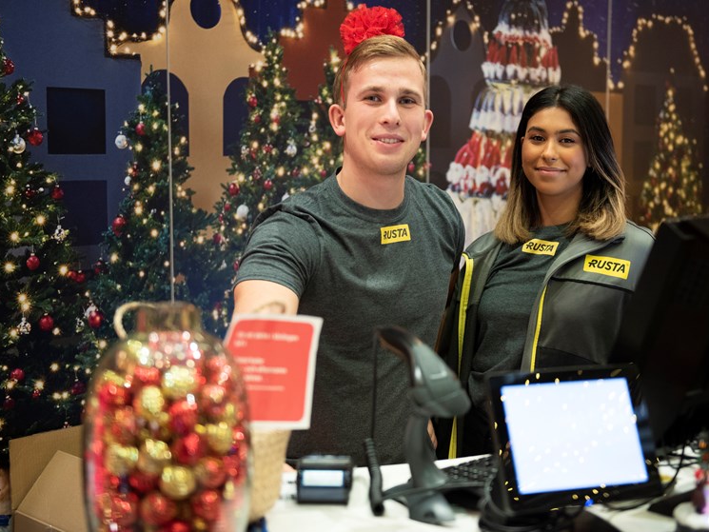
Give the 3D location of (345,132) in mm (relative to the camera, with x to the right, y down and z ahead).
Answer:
(-21, -333, 2094)

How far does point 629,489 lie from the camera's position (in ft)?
4.93

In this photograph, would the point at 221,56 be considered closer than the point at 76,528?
No

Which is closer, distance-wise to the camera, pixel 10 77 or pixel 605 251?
pixel 605 251

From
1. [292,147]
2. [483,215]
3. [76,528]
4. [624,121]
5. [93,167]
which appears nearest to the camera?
[76,528]

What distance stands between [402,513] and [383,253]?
703 mm

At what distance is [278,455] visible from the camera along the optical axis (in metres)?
1.37

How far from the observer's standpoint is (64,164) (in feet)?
10.2

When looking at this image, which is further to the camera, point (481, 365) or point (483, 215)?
point (483, 215)

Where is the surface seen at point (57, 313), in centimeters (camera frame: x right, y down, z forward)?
(-110, 18, 310)

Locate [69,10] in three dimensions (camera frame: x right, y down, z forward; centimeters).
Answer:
(-106, -95, 311)

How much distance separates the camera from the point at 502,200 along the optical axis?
15.4ft

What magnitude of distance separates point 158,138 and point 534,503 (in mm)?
2393

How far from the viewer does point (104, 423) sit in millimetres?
1087

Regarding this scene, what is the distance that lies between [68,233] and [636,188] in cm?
386

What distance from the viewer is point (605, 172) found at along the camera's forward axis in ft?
7.78

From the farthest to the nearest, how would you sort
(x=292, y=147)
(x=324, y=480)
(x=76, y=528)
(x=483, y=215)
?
(x=483, y=215)
(x=292, y=147)
(x=76, y=528)
(x=324, y=480)

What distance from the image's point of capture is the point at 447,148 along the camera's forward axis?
175 inches

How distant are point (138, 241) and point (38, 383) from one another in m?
0.66

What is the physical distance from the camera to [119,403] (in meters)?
1.09

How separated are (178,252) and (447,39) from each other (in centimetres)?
189

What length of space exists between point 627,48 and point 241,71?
2932 millimetres

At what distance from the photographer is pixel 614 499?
148 cm
